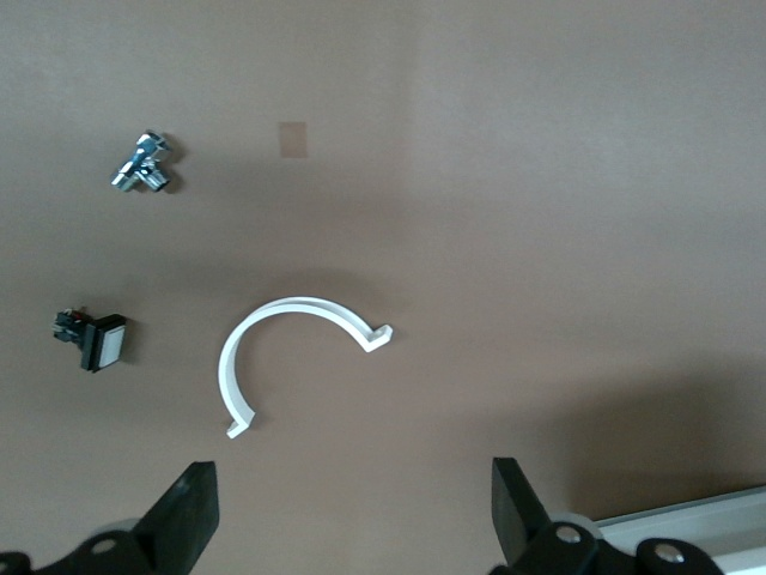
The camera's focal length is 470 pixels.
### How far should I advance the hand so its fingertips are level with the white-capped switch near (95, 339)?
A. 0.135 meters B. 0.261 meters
B

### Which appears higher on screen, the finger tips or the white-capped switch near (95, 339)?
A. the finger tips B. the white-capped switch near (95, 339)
B

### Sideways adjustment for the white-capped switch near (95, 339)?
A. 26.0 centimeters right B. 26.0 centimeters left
B

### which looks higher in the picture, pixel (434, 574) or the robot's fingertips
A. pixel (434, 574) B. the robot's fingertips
B

